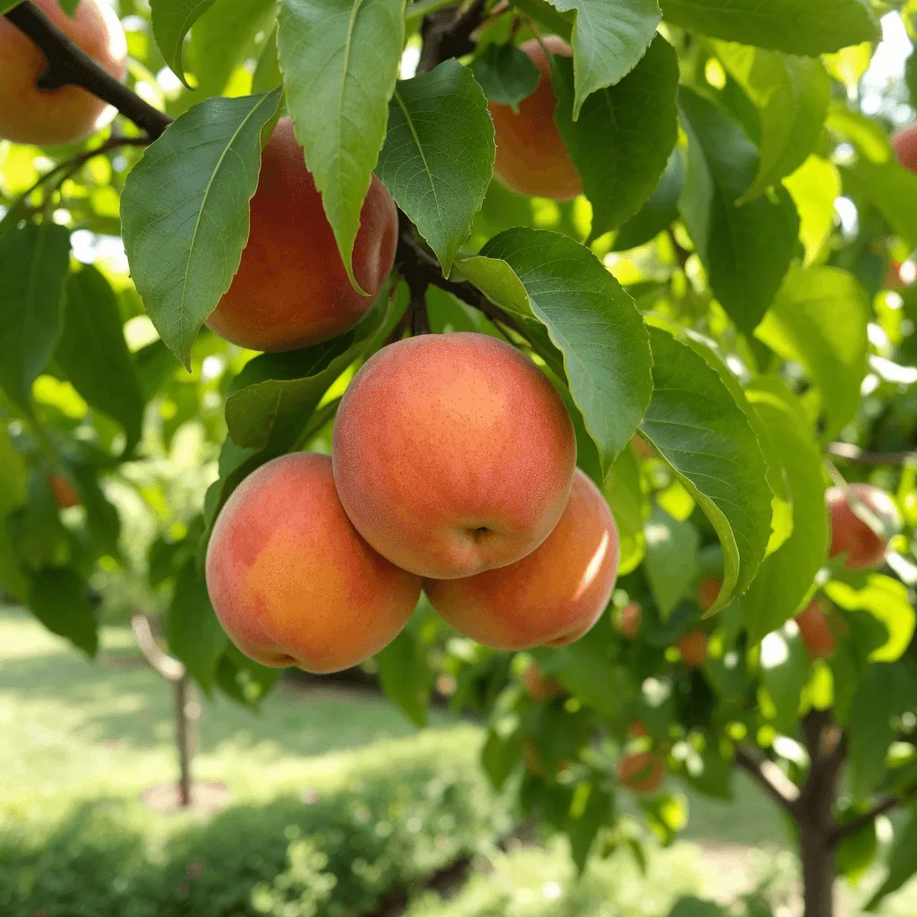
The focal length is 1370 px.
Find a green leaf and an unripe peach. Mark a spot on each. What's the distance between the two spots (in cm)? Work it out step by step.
Green leaf: at (712, 455), depth ≈ 42.8 cm
Unripe peach: at (453, 455), depth ≈ 40.0 cm
Offset across the image ≈ 8.1 cm
Depth offset = 42.8 - 40.0 = 2.8 cm
Distance = sqrt(offset across the image^2 + depth offset^2) = sqrt(8.1^2 + 2.8^2) = 8.6 cm
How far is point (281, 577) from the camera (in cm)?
42.9
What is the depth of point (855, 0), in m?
0.466
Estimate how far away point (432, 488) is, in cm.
40.2
